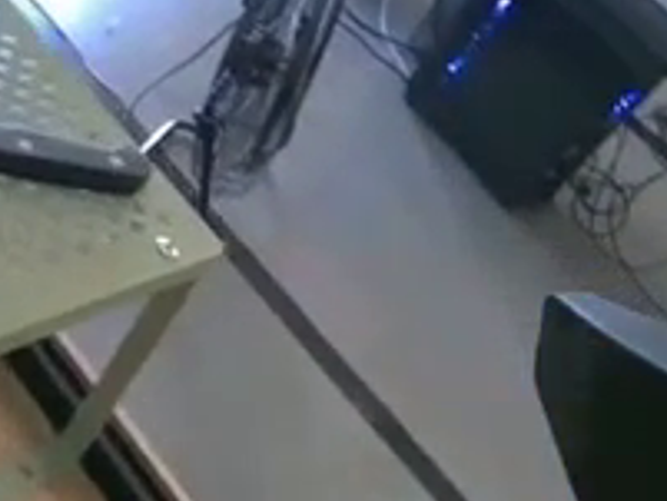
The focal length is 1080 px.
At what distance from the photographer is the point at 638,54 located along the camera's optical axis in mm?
2770

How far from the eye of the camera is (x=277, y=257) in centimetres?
224.6

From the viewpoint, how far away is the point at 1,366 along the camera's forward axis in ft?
1.736

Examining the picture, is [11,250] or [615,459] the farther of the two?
[11,250]

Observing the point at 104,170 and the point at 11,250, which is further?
the point at 104,170

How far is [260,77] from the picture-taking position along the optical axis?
2.022 m

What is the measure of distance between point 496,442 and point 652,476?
7.239ft

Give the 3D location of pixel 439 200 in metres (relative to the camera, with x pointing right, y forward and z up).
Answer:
(0.256, 2.815, 0.132)

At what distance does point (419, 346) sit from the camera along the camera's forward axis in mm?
2333

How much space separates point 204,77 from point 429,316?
0.759 metres

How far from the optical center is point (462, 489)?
6.873 feet

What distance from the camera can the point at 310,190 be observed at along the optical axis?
8.212 ft

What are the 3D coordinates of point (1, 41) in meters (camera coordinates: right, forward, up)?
(-0.144, 0.445, 0.090)

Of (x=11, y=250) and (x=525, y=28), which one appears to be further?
(x=525, y=28)

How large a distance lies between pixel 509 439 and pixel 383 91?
1159 mm

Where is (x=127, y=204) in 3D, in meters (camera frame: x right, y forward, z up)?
(-0.082, 0.423, 0.018)

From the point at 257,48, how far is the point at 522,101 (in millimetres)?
1133

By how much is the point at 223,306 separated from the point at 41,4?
0.868 metres

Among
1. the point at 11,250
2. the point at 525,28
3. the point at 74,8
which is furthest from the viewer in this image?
the point at 525,28

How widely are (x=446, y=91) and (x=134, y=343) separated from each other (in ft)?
8.669

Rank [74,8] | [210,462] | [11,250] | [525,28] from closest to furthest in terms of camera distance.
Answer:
[11,250] < [210,462] < [74,8] < [525,28]

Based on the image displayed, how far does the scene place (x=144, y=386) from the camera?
1.785 metres

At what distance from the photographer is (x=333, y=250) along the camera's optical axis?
238.7 cm
